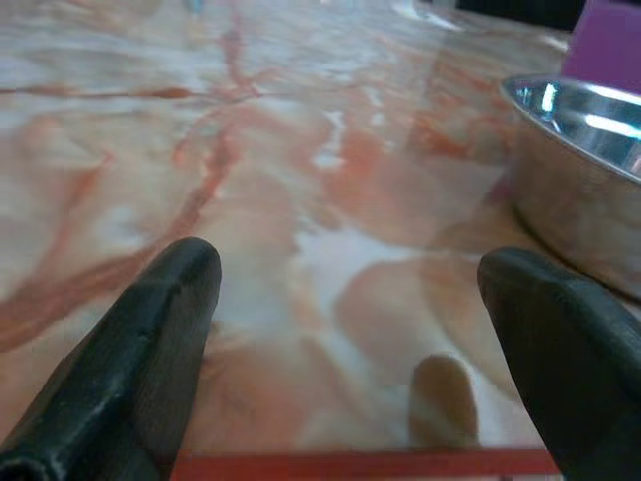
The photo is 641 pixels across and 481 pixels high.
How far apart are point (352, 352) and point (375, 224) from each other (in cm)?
6.2

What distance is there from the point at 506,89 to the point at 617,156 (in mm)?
85

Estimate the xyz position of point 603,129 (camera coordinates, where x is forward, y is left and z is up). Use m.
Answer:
(0.208, -0.144, 0.054)

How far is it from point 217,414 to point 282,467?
0.018 metres

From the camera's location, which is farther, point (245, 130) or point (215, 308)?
point (245, 130)

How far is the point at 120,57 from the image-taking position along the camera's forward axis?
0.249 m

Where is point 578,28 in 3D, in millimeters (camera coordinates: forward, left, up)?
(249, -157, 126)

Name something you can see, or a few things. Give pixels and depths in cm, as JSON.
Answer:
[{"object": "bowl", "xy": [591, 200], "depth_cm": 13.2}]

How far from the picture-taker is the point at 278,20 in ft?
1.379

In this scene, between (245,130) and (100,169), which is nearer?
(100,169)

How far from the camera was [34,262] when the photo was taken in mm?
112

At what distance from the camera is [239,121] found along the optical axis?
208 millimetres

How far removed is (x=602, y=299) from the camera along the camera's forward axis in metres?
0.069

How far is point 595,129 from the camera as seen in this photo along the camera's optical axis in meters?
0.208

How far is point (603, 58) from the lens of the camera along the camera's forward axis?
0.236 metres

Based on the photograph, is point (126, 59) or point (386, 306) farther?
point (126, 59)

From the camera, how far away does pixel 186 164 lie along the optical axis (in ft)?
0.545

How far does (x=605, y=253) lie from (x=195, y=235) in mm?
140
